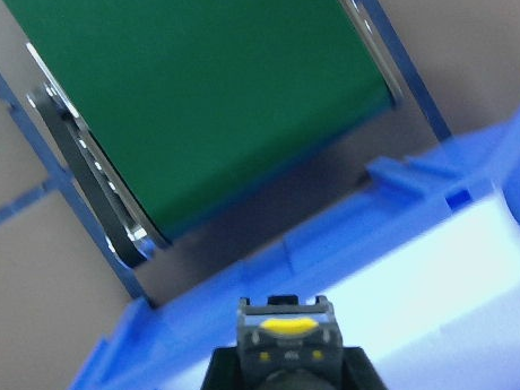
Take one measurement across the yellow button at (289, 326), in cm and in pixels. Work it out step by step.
True size ≈ 1.5 cm
Opposite edges: (261, 326), (315, 326)
Size in the image = 315 - 261 = 54 px
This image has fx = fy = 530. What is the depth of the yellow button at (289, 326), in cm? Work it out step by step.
Depth = focal length * true size / size in the image = 530 * 1.5 / 54 = 14.7 cm
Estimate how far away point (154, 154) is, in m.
0.288
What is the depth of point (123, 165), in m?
0.287
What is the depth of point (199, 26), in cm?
28.0
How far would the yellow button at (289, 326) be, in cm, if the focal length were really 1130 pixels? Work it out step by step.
Depth = focal length * true size / size in the image = 1130 * 1.5 / 54 = 31.4 cm
